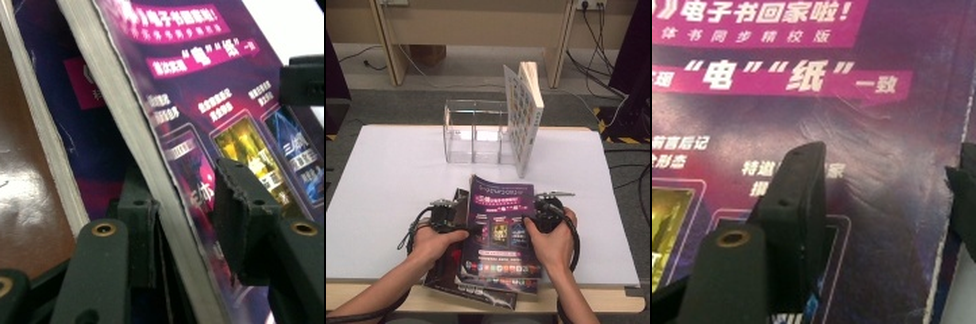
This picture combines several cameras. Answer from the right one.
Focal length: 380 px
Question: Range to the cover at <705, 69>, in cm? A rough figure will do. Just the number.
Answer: 13

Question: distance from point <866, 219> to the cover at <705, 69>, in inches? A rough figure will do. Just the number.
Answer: 3

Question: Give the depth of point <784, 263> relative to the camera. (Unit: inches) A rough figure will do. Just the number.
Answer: 3

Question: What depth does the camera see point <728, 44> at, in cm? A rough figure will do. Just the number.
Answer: 13

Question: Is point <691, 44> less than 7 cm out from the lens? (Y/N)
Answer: N

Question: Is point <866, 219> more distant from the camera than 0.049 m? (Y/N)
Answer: Y

